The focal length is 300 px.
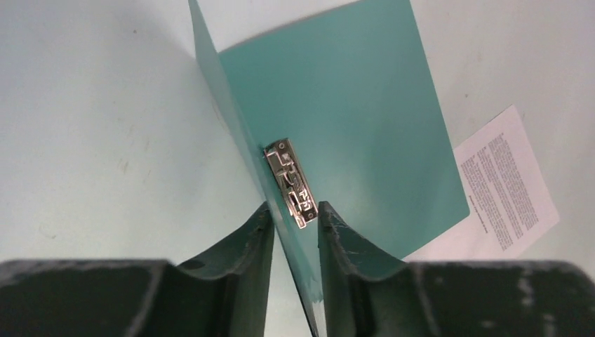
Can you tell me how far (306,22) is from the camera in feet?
1.04

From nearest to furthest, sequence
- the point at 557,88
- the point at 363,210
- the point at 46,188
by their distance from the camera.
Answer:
the point at 46,188
the point at 363,210
the point at 557,88

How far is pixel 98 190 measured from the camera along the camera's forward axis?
0.948 feet

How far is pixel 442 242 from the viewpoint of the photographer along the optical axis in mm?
412

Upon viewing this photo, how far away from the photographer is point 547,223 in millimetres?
462

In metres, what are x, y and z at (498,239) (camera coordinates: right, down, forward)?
(0.291, 0.103, 0.438)

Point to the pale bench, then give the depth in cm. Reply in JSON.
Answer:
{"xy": [91, 126], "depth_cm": 28.0}

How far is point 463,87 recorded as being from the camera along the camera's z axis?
38.5 cm

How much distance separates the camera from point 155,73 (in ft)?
0.94

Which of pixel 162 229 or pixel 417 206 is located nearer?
pixel 162 229

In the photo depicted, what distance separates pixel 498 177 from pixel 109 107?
48.5cm

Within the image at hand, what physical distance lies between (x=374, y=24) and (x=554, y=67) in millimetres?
287

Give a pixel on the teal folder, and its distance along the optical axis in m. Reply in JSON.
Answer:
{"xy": [351, 113], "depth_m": 0.348}

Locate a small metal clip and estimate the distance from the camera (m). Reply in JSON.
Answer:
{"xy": [291, 184], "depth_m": 0.325}

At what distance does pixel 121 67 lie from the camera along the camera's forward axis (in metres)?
0.28

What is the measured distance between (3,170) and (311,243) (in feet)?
1.00

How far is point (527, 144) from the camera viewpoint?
428mm

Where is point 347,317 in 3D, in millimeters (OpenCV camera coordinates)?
(10, 31, 63)

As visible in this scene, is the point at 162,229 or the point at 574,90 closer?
the point at 162,229

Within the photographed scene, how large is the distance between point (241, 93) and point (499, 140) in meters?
0.35
